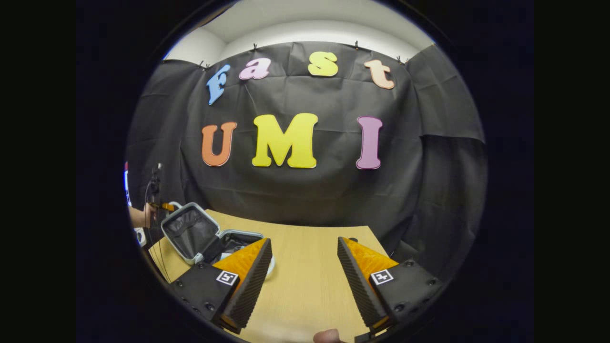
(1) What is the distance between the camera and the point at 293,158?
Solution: The estimated depth of the point at 293,158 from the camera is 792 millimetres.
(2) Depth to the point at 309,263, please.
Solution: The camera sees the point at 309,263 at a depth of 507 millimetres.
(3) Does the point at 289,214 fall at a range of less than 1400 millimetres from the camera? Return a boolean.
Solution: True
